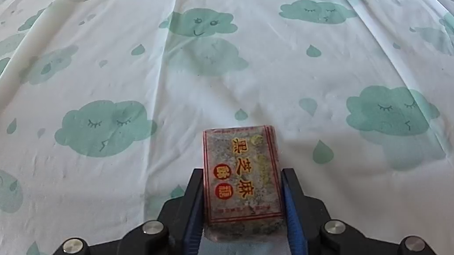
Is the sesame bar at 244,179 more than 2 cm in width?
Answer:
yes
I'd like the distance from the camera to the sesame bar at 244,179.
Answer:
10.7 cm
